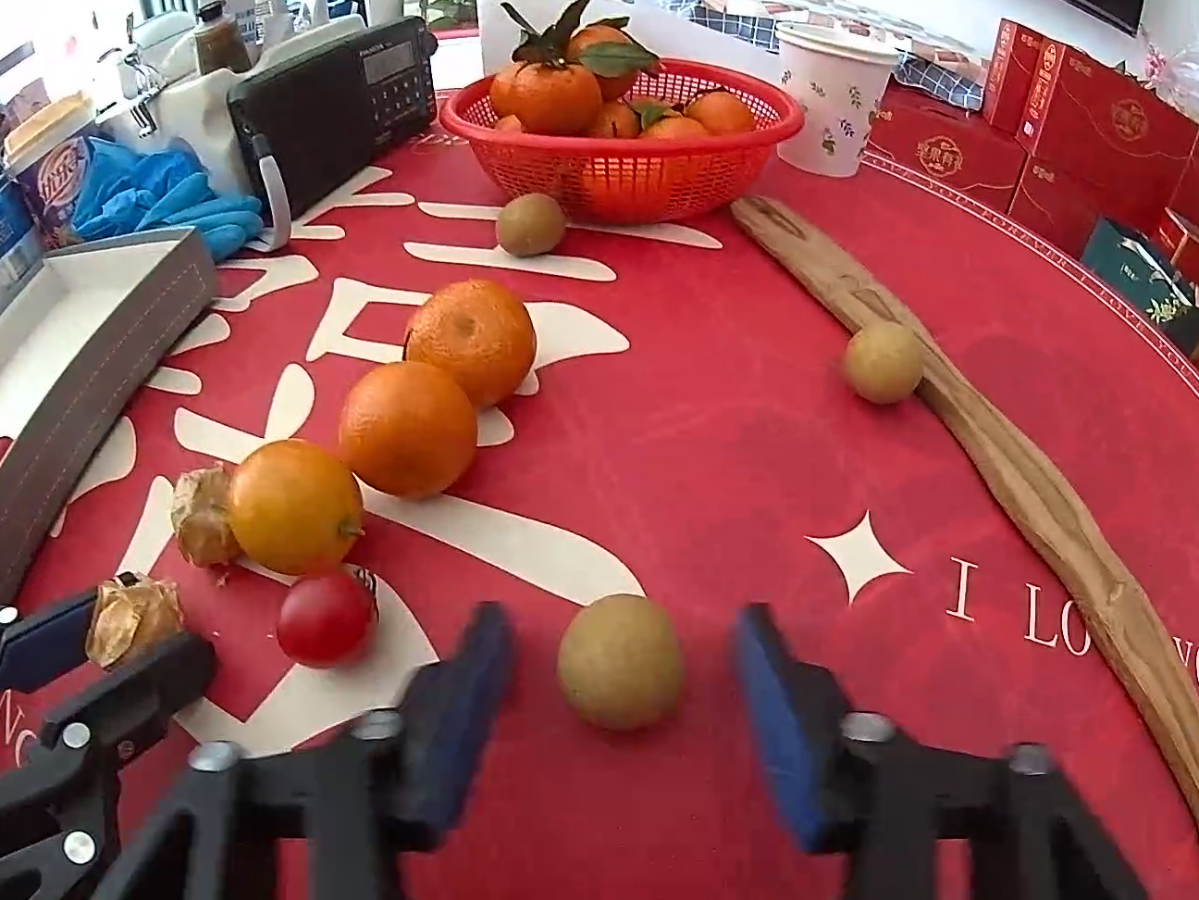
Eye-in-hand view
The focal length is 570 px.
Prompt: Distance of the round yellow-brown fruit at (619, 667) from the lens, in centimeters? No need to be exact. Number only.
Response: 10

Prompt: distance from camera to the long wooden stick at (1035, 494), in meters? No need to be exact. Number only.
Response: 0.14

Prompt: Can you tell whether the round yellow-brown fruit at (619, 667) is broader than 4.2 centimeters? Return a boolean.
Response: false

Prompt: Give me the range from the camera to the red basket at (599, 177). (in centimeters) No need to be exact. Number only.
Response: 20

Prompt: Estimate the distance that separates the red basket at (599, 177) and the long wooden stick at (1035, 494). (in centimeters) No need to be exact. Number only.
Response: 19

